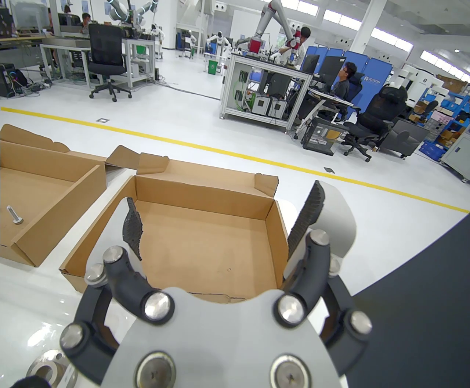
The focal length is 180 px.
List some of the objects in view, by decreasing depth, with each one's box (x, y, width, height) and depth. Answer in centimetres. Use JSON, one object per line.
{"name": "green trash bin", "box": [208, 60, 10, 15], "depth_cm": 555.3}
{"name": "black computer monitor", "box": [301, 54, 19, 20], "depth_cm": 287.6}
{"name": "black office chair", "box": [341, 86, 67, 76], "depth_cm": 285.2}
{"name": "black office chair", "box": [88, 24, 44, 78], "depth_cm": 248.0}
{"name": "black computer monitor", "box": [318, 56, 28, 32], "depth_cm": 233.3}
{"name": "open cardboard box", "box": [60, 154, 228, 149], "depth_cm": 37.3}
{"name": "silver metal bolt", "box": [310, 229, 19, 17], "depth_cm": 8.0}
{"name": "silver metal bolt", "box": [102, 245, 22, 18], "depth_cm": 7.8}
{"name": "silver metal bolt", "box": [85, 263, 20, 20], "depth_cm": 7.7}

